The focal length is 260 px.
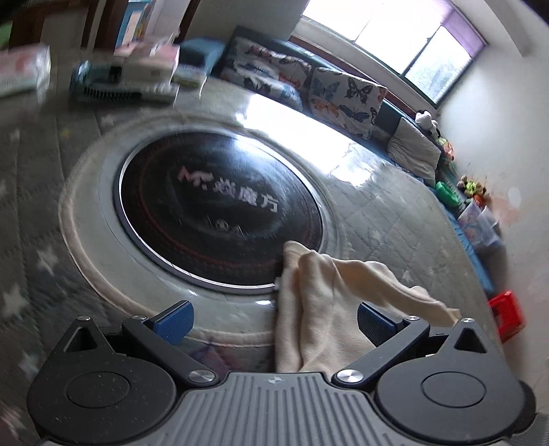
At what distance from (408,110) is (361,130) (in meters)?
0.992

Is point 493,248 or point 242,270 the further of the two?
point 493,248

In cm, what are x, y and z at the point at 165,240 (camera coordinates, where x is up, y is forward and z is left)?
(0.1, 19.3, 8.9)

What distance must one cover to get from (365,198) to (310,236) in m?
0.176

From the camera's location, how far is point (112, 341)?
0.080 meters

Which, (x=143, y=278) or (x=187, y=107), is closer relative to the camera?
(x=143, y=278)

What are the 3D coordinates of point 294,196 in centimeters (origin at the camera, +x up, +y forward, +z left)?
(5.5, 30.9, -2.2)

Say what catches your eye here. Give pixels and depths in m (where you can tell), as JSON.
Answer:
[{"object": "black round glass hotplate", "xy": [219, 209]}, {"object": "quilted cover", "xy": [394, 220], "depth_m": 0.404}, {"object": "cream cloth", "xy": [319, 309], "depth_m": 0.195}, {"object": "red crate", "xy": [507, 316]}]

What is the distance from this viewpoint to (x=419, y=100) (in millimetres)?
2366

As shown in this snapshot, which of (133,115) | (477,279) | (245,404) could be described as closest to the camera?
(245,404)

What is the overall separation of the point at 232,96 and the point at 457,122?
3.016m

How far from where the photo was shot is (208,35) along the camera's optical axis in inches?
56.09

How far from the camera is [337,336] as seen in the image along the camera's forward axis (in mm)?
199

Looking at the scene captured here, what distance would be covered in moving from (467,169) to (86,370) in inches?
115.42

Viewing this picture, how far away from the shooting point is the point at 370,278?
0.776 feet

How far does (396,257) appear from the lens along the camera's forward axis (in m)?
0.331

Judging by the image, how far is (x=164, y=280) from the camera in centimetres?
17.2

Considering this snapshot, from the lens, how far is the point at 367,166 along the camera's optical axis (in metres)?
0.502
